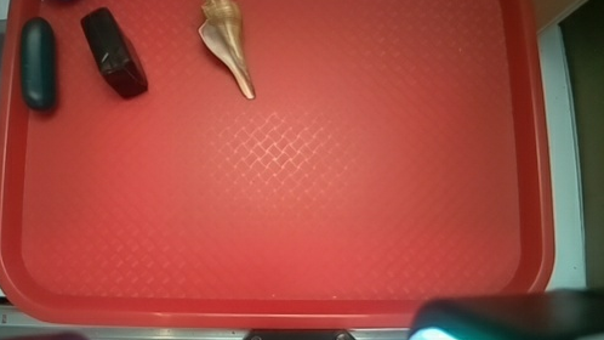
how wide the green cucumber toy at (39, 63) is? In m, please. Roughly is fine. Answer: 0.02 m
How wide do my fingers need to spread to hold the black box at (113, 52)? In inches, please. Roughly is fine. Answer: 1 in
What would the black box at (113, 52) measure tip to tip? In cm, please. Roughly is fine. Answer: 6 cm
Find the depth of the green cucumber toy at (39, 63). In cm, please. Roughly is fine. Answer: 28 cm
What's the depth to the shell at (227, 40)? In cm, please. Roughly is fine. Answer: 28 cm
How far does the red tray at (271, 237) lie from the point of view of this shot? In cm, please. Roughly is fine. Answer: 29 cm
